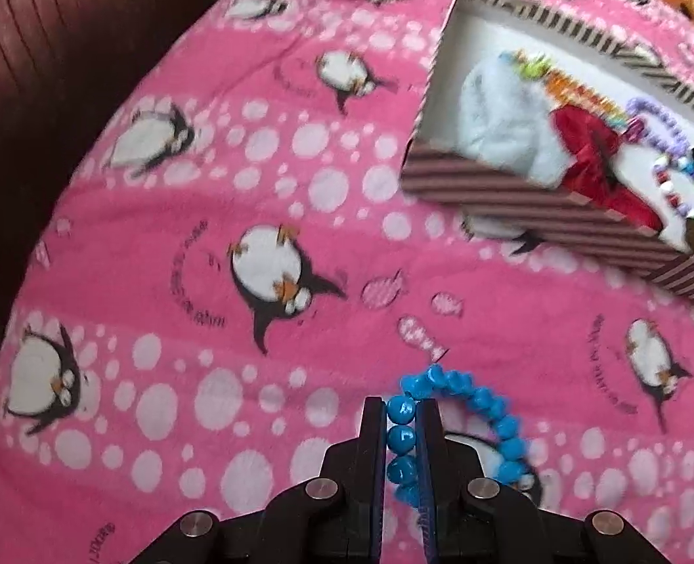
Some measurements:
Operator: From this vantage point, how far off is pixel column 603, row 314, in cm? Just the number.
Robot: 17.1
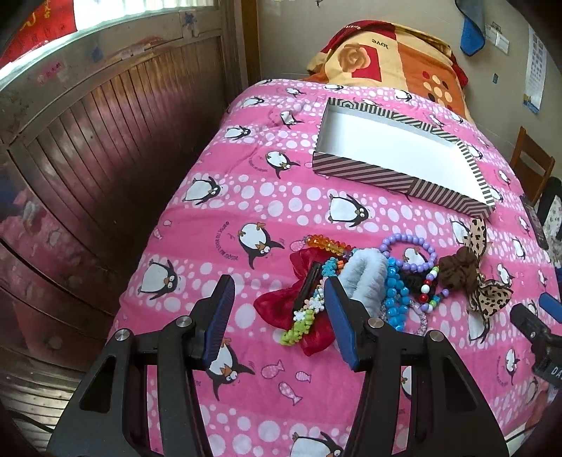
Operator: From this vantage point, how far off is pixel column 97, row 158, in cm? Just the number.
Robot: 23.0
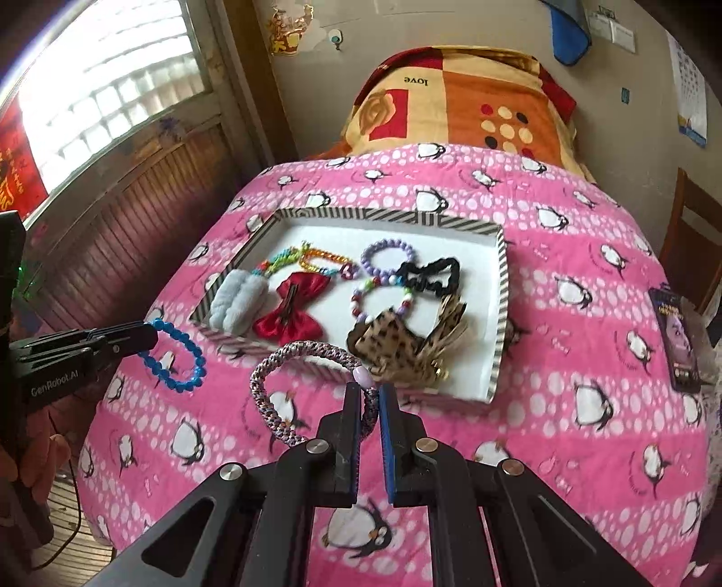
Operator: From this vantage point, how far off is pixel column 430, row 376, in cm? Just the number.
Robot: 22.1
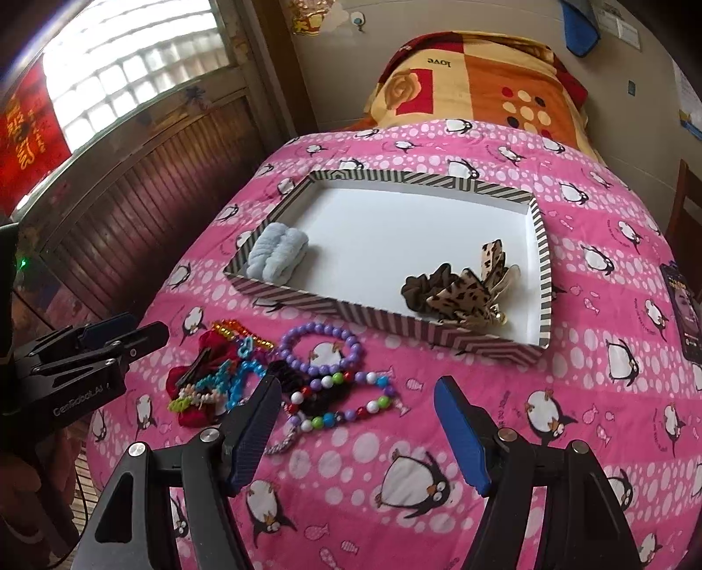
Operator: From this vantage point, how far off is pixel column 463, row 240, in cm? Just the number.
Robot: 28.6
